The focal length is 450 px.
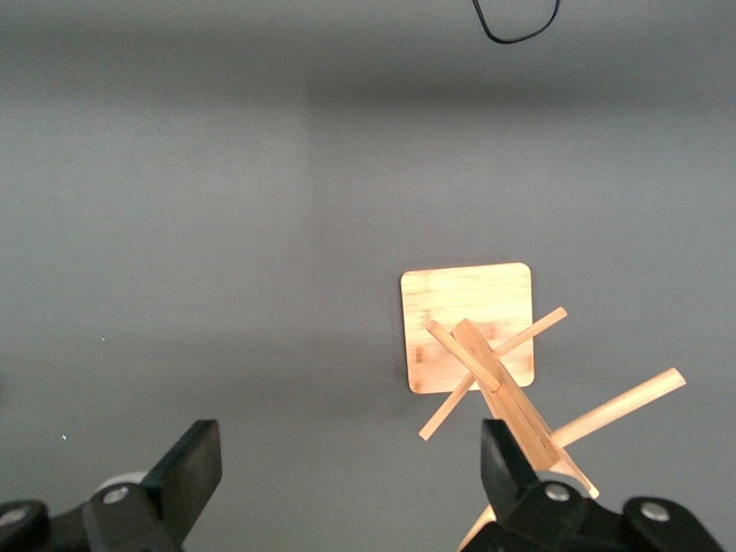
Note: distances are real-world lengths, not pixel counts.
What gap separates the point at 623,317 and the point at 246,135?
0.531m

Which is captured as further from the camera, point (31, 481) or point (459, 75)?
point (31, 481)

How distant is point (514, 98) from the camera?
1.757 feet

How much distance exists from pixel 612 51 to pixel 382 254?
366 millimetres

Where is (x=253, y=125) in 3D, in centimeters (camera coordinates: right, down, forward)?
(-14.7, -18.9, 55.2)

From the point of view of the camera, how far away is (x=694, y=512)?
0.594 m

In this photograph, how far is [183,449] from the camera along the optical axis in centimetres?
12.8

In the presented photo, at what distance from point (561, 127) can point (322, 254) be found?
0.333 metres

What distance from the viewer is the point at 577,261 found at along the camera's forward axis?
0.558 m

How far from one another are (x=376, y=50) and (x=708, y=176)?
1.422 feet

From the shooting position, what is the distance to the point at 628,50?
1.717 ft

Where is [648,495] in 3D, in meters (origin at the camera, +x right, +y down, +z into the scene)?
(0.373, 0.293, 0.594)

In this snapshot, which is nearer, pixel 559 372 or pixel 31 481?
pixel 559 372

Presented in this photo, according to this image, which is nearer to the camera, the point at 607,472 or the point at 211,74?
the point at 211,74

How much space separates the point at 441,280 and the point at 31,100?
0.565m

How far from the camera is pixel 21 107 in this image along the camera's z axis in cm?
56.1

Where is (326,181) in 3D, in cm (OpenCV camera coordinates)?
(-5.7, -12.1, 55.7)

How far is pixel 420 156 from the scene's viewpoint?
549 mm

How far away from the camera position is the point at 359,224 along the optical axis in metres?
0.563

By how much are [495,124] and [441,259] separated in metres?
0.176

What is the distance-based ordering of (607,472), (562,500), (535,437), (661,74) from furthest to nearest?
(607,472), (661,74), (535,437), (562,500)

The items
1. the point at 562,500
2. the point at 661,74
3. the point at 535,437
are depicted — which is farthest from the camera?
the point at 661,74

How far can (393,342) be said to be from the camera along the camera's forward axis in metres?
0.580
